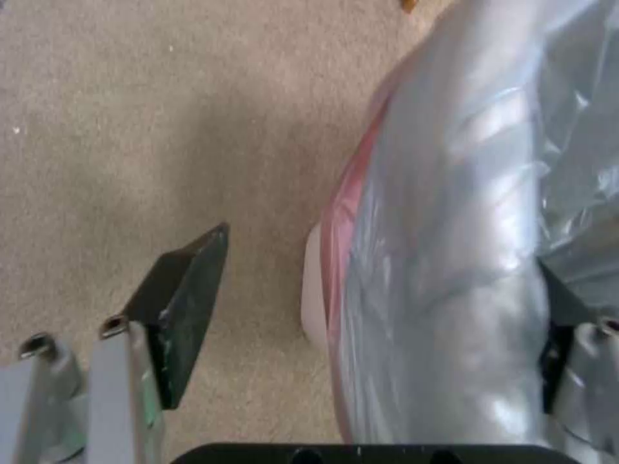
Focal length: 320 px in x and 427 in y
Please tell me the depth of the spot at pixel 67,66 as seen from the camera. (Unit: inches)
11.4 in
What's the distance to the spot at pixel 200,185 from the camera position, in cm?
30.7 cm
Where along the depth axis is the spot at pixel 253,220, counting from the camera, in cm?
31.8 cm
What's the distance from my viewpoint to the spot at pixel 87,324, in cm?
25.6 cm
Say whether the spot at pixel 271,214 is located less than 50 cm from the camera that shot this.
yes
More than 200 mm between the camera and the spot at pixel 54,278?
yes
